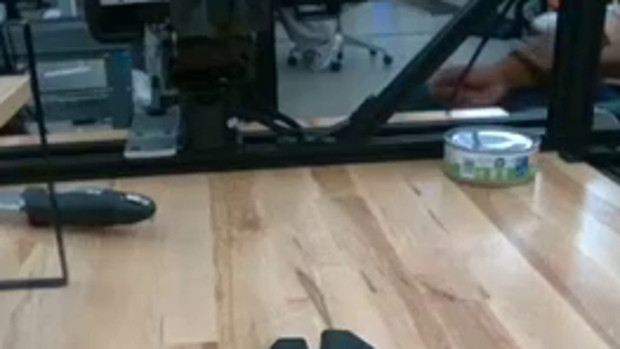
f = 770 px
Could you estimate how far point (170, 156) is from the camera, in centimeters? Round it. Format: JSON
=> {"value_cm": 74}
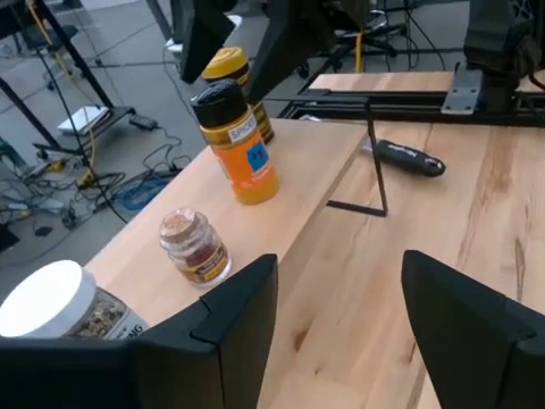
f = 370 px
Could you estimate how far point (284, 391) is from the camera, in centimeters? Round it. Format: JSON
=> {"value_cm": 37}
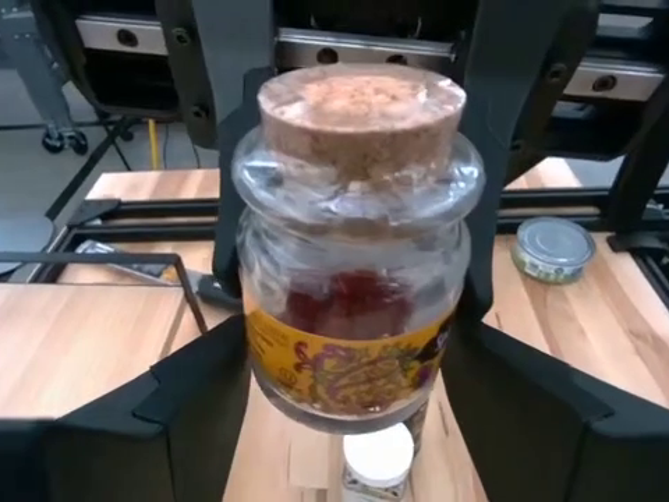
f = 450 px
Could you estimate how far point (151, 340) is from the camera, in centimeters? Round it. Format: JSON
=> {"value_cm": 31}
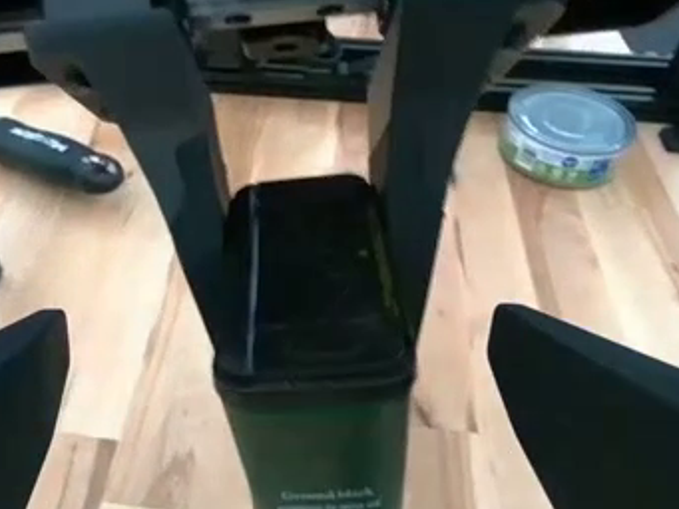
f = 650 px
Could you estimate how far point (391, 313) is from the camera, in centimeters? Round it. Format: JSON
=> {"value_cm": 11}
